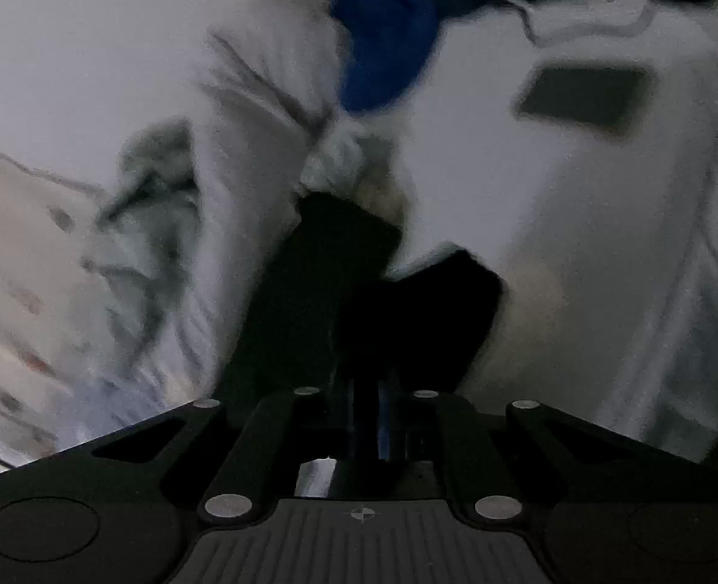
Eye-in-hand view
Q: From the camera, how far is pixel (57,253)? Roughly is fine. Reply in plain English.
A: The estimated depth of pixel (57,253) from the camera is 132 cm.
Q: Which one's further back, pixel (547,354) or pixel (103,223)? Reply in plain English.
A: For pixel (547,354) versus pixel (103,223), the deeper object is pixel (103,223).
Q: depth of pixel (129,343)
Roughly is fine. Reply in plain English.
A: Along the camera's viewing axis, pixel (129,343) is 103 cm out.
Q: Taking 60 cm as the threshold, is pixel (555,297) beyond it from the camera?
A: no
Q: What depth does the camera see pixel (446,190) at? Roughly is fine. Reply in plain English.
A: Relative to the camera, pixel (446,190) sits at a depth of 51 cm.
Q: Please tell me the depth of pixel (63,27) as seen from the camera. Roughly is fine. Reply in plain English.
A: Pixel (63,27) has a depth from the camera of 107 cm.
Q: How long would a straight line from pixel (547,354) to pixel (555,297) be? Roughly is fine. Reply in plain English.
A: The straight-line distance between pixel (547,354) and pixel (555,297) is 4 cm.
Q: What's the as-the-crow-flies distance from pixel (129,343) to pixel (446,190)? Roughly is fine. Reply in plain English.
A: Pixel (446,190) lies at a distance from pixel (129,343) of about 87 cm.
